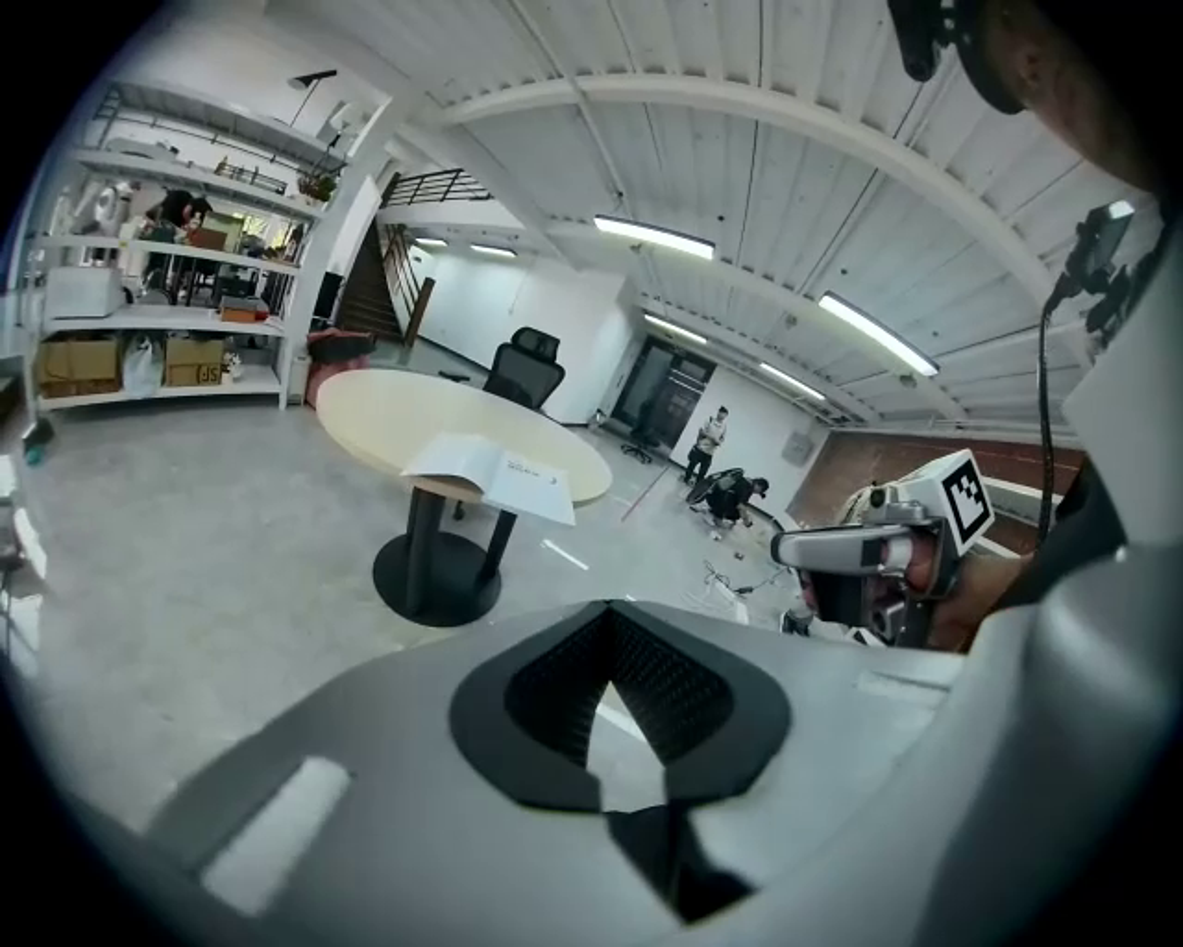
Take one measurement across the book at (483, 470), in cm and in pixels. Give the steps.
Physical span ≈ 33.5 cm
Edges: (424, 449), (569, 500)
Span in the image = √((569 - 424)² + (500 - 449)²) = 154 px
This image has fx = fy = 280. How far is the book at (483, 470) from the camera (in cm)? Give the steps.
Distance from the camera = focal length × physical span / span in the image = 280 × 33.5 / 154 = 60.9 cm
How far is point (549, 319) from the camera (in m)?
4.50
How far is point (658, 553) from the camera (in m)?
2.20
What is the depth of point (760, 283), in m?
2.40
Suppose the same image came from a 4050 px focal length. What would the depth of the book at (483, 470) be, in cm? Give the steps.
Distance from the camera = focal length × physical span / span in the image = 4050 × 33.5 / 154 = 881.0 cm
